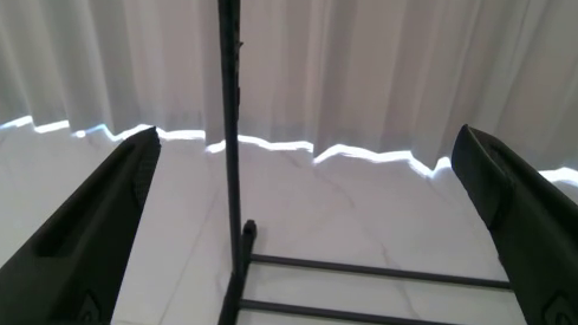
farther from lens, the spot at pixel (206,155) or the spot at pixel (326,286) ... the spot at pixel (206,155)
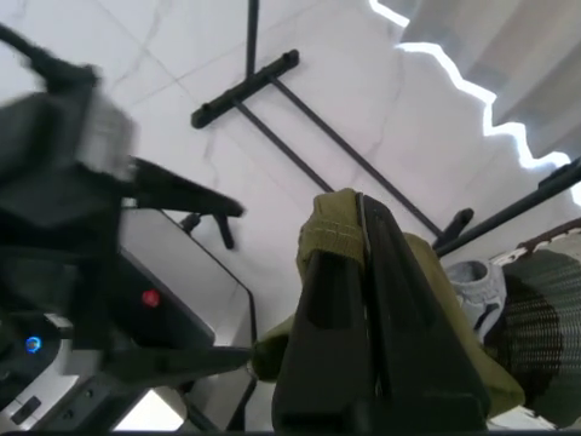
farther from lens, the spot at pixel (265,222) or the spot at pixel (466,155) ... the spot at pixel (466,155)
